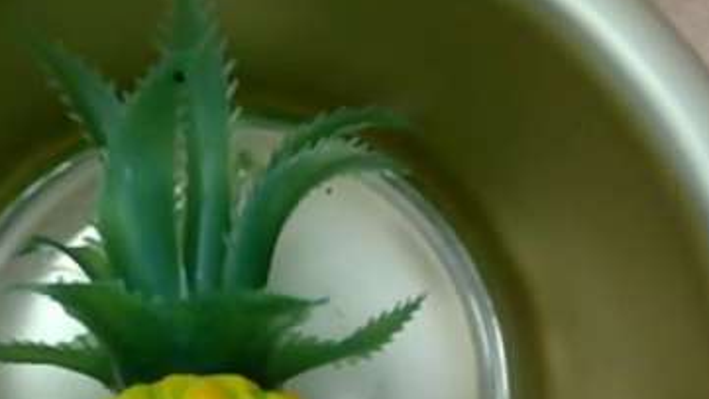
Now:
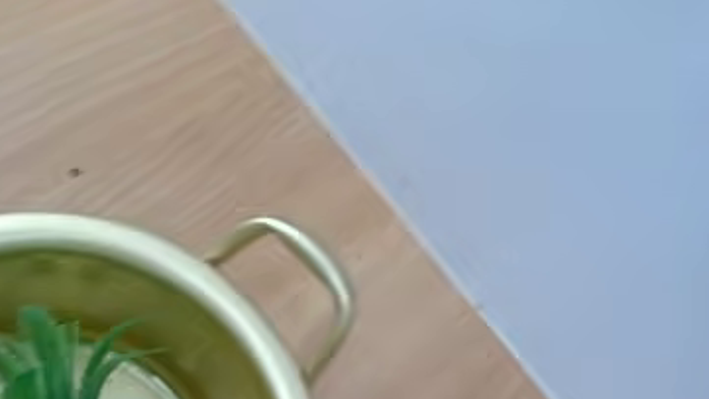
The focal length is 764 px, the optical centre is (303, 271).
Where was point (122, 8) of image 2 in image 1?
out of view
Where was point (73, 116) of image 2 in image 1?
out of view
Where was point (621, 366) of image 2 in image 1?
out of view
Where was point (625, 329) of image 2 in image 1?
out of view
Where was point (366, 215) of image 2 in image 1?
out of view
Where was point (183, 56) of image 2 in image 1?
out of view
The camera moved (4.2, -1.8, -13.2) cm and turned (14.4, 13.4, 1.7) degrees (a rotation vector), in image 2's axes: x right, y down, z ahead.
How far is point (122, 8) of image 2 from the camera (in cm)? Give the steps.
In image 1: out of view, so can't triangulate
Depth by eye ~ 36.8 cm
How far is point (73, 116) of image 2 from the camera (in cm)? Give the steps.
In image 1: out of view, so can't triangulate
Depth by eye ~ 33.8 cm
